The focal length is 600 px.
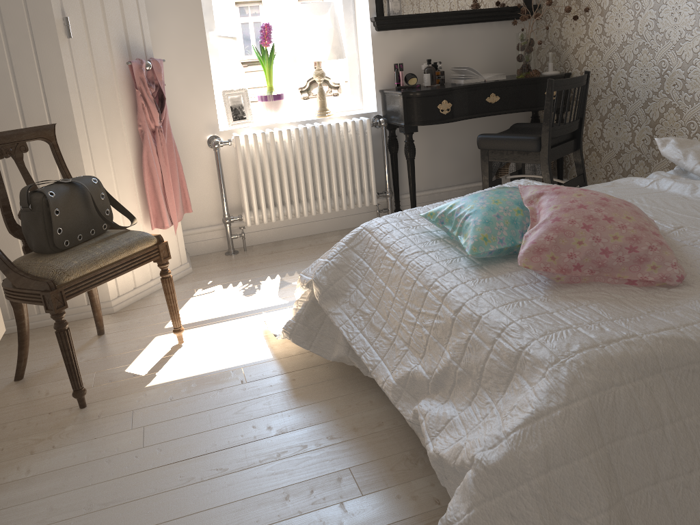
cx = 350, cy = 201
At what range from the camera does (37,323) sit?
2.67 meters

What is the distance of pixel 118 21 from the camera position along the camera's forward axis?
276 cm

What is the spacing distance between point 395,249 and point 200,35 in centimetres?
203

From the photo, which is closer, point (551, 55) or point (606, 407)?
point (606, 407)

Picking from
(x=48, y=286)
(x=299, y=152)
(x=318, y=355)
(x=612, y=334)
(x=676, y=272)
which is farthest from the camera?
(x=299, y=152)

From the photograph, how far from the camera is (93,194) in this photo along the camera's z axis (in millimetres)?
2205

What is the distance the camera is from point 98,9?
2.66m

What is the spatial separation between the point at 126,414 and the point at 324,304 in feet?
2.39

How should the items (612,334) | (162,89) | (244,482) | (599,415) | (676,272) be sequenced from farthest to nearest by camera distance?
(162,89)
(244,482)
(676,272)
(612,334)
(599,415)

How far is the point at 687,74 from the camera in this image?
2839 mm

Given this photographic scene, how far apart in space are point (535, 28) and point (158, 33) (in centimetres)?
232

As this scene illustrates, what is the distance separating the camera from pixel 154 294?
2.95 meters

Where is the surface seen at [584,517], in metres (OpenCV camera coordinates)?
(0.36, 0.49, 0.93)

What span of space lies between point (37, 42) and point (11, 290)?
3.47 ft

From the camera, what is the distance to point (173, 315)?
2.37 metres

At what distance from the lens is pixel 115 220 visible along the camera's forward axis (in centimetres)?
278

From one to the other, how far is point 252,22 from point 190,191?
1072 millimetres

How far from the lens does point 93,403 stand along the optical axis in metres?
2.02

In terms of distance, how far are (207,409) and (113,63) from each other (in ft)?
5.42

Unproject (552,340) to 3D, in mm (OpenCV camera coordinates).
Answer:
(379, 261, 1132)

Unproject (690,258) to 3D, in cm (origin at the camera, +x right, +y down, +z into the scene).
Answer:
(81, 13, 143)

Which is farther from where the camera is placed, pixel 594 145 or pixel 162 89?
pixel 594 145

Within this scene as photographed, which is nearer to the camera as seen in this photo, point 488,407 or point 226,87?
point 488,407
